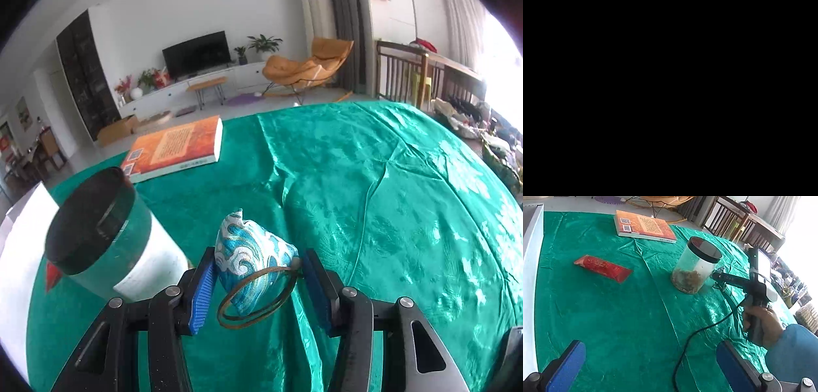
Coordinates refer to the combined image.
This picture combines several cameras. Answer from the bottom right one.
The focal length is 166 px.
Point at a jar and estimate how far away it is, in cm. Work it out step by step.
Pixel: (695, 269)
Opposite edges: (680, 258), (710, 275)
Size in the image = √((710 − 680)² + (275 − 258)²) = 34 px
True size ≈ 7.8 cm
Depth = focal length × true size / size in the image = 166 × 7.8 / 34 = 38.1 cm
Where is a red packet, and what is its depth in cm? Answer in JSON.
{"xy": [603, 268], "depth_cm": 31.5}
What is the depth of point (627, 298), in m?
0.324
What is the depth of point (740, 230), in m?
1.862
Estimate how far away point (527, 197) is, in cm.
158.5
